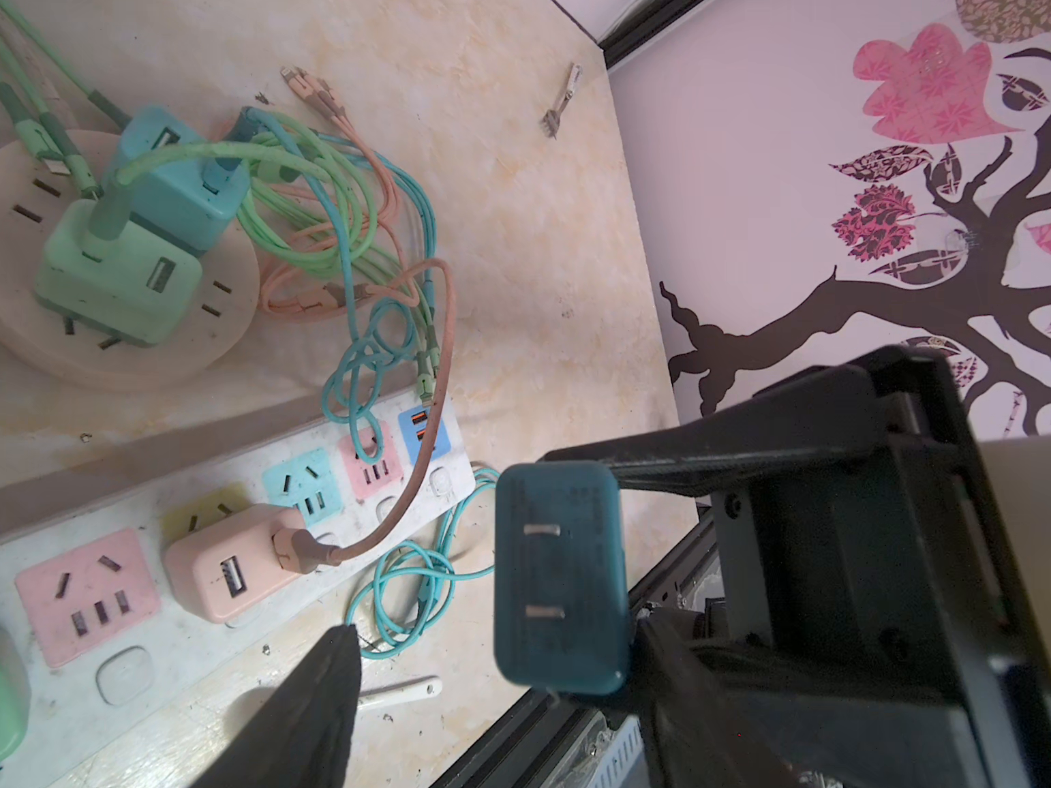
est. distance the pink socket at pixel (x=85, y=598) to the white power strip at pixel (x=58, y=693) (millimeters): 28
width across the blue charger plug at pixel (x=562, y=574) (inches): 1
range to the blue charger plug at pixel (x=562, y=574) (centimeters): 9
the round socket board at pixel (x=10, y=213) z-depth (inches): 7
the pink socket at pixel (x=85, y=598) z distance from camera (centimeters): 16
